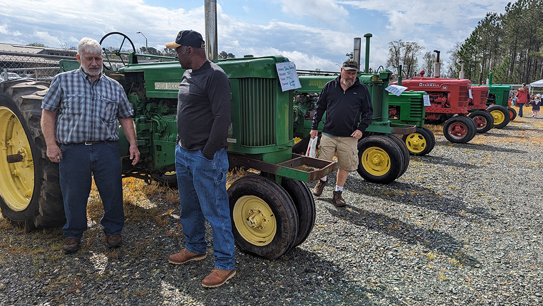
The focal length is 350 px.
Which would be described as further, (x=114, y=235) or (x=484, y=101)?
(x=484, y=101)

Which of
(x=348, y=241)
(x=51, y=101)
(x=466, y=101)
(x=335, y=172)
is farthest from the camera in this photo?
(x=466, y=101)

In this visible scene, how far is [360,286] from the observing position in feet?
8.45

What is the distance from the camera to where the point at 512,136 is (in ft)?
35.3

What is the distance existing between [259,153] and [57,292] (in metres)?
1.71

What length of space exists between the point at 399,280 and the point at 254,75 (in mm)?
1888

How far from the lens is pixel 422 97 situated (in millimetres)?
7852

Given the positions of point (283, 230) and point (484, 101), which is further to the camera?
point (484, 101)

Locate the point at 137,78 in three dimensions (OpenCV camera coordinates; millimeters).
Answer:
(-1464, -814, 3883)

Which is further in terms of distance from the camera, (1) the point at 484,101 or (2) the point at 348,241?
(1) the point at 484,101

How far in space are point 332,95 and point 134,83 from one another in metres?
2.23

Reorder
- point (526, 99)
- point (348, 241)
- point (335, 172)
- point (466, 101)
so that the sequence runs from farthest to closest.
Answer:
1. point (526, 99)
2. point (466, 101)
3. point (335, 172)
4. point (348, 241)

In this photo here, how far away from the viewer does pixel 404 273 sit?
2.78 metres

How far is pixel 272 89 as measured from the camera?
277cm

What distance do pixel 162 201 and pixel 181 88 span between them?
7.25ft

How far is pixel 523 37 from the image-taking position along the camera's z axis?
39625 millimetres

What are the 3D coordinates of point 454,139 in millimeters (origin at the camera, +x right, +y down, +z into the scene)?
(4719, -336, 9141)

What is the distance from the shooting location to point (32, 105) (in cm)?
302

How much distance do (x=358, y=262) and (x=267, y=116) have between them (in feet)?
4.65

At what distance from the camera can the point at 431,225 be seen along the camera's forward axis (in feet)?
12.4

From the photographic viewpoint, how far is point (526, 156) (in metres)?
7.70

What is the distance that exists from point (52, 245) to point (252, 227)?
1726 millimetres

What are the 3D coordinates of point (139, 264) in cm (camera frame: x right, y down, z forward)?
(-105, 88, 282)
